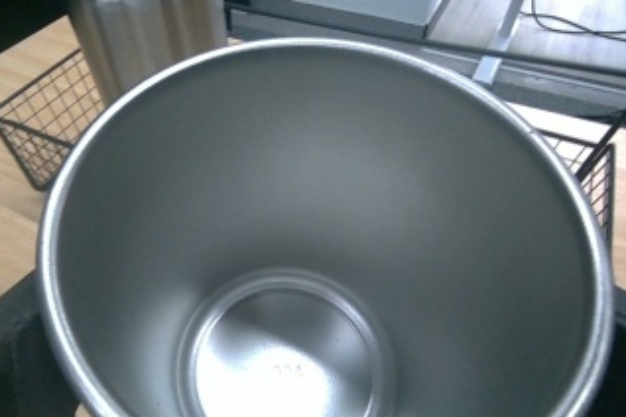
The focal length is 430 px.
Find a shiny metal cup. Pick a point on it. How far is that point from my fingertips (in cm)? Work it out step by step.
Where the fingertips would meet: pixel (296, 260), depth ≈ 11.2 cm
Shiny metal cup: pixel (325, 272), depth ≈ 11.9 cm
Forward = object depth - fingertip depth = 11.9 - 11.2 = 0.7 cm
Right of the fingertips ≈ 0.9 cm
Down from the fingertips ≈ 0.4 cm
Straight-line distance = √(forward² + right² + down²) = √(0.7² + 0.9² + 0.4²) = 1.2 cm
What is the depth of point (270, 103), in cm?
9.1
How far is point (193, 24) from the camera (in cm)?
23.1
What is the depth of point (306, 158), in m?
0.098
